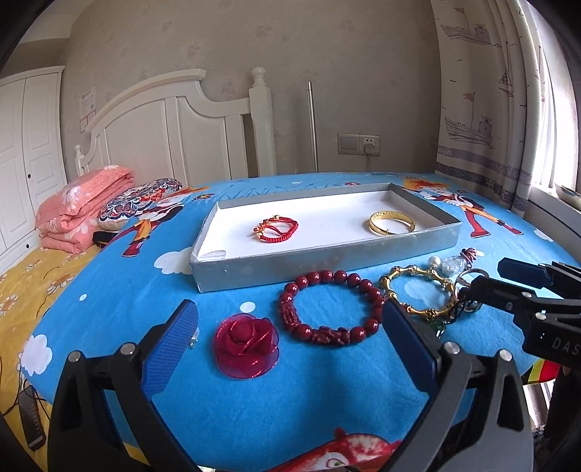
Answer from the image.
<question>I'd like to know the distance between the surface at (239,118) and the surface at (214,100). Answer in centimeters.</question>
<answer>~18.3 centimetres</answer>
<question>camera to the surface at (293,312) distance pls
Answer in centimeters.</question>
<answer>~15.4 centimetres</answer>
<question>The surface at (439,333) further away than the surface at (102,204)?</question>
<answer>no</answer>
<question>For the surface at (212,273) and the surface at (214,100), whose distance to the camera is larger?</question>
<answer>the surface at (214,100)</answer>
